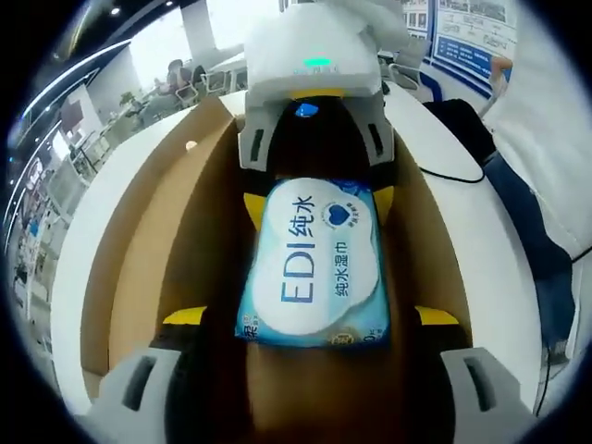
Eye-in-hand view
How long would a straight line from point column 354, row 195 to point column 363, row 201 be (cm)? 0.8 centimetres
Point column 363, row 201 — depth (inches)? 5.4 inches
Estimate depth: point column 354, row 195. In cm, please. 13.7 centimetres
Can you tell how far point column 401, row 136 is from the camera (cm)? 28.3 centimetres
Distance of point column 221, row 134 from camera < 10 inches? Yes
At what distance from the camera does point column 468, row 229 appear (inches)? 7.0 inches
